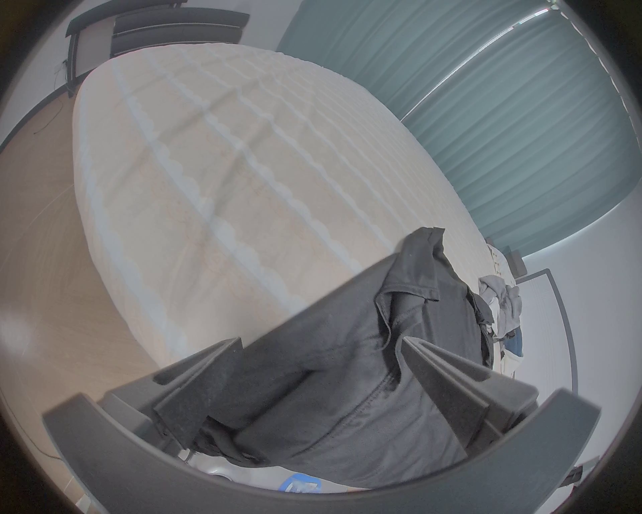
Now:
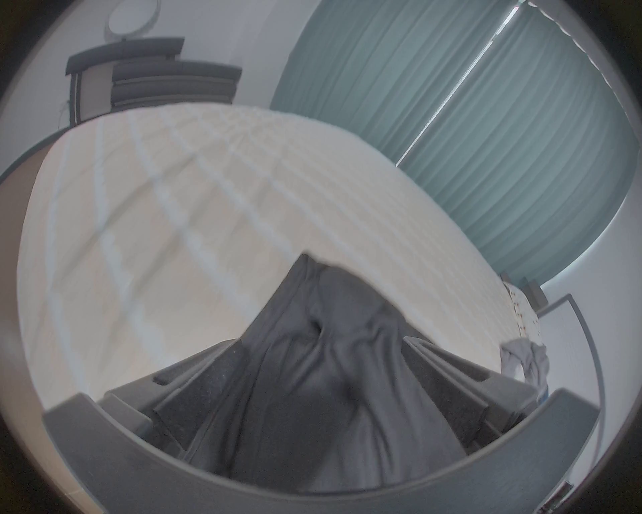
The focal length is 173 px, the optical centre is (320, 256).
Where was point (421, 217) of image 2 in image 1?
[419, 164]
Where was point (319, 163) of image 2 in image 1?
[342, 105]
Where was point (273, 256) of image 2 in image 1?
[328, 150]
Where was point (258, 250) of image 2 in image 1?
[319, 144]
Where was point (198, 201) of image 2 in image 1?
[274, 110]
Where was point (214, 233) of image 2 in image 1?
[291, 129]
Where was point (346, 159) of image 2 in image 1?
[360, 106]
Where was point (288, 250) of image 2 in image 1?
[336, 149]
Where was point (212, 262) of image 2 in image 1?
[295, 143]
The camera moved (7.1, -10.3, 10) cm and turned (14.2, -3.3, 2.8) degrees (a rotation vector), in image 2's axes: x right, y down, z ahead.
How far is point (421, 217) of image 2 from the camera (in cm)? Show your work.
In image 1: (419, 164)
Lens distortion: too large to triangulate
Depth by eye ≈ 52.6 cm
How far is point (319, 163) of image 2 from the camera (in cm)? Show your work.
In image 1: (342, 105)
Lens distortion: too large to triangulate
Depth by eye ≈ 38.4 cm
